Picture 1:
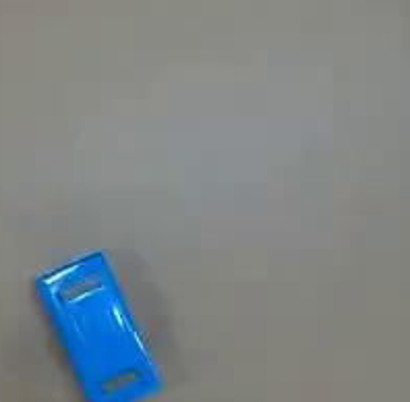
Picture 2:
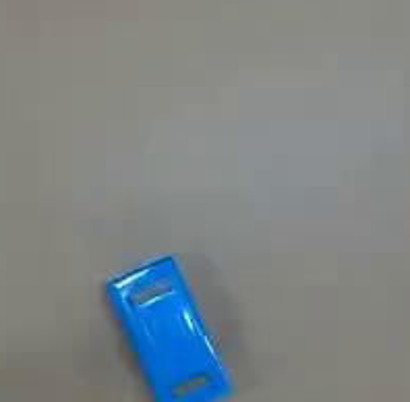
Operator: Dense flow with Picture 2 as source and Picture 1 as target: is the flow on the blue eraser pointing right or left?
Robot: Left.
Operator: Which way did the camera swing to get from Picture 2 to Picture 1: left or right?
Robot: Right.
